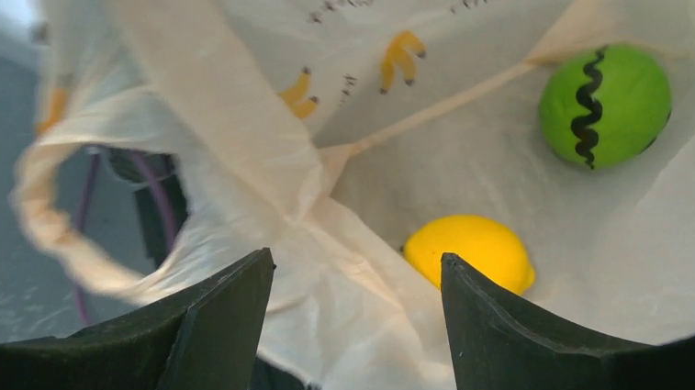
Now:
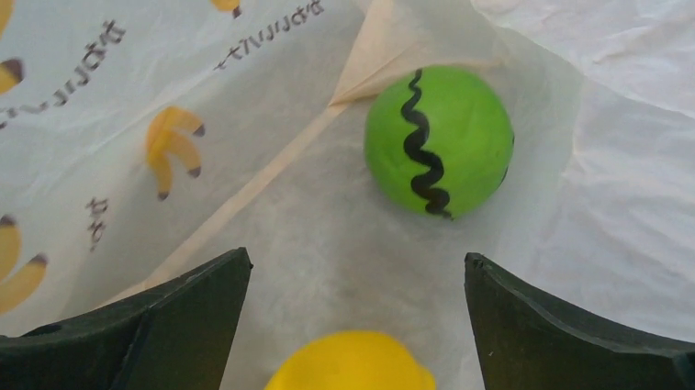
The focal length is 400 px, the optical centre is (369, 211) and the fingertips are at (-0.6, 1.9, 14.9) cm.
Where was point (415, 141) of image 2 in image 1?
[586, 90]
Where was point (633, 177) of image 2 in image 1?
out of view
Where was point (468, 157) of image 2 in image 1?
[625, 110]
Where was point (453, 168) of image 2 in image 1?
[610, 116]
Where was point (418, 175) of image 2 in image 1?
[579, 116]
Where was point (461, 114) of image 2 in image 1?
[631, 78]
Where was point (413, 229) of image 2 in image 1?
[554, 175]
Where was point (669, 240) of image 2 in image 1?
out of view
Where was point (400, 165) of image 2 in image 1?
[568, 107]
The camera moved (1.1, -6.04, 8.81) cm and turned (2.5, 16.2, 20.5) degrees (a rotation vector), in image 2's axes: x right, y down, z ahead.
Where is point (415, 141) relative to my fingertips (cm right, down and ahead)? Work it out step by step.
Same point in image 1: (586, 90)
Lens distortion: small
Without the rotation = (586, 90) rotated by (-2.5, -16.2, -20.5) degrees = (411, 76)
Parallax in y = 76 - 141 = -65 px
Pixels from centre = 76 - 211 = -135 px
Depth = (focal length * move down - pixels from centre * move ahead) / parallax = (400 * (-6.04) - (-135) * 8.81) / (-65) = (-2416 - (-1189.35)) / (-65) = -1226.65 / (-65) = 18.9 cm
Right of the camera = (x - centre x) * depth / focal length = (415 - 369) * 18.9 / 400 = 2.2 cm
Down from the camera = (y - centre y) * depth / focal length = (141 - 211) * 18.9 / 400 = -3.3 cm
Offset = (right, down, depth) - fingertips = (2.2, -3.3, 18.9) - (-0.6, 1.9, 14.9) = (2.8, -5.2, 4.0) cm
Between the fingers? no
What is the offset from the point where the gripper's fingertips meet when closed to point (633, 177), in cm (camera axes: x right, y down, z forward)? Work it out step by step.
Same point in image 1: out of view, so can't triangulate
Depth ≈ 27.4 cm
Right of the camera ≈ 18.4 cm
Down from the camera ≈ -2.3 cm
Offset = (right, down, depth) - fingertips = (18.4, -2.3, 27.4) - (-0.6, 1.9, 14.9) = (19.0, -4.2, 12.5) cm
Between the fingers? no
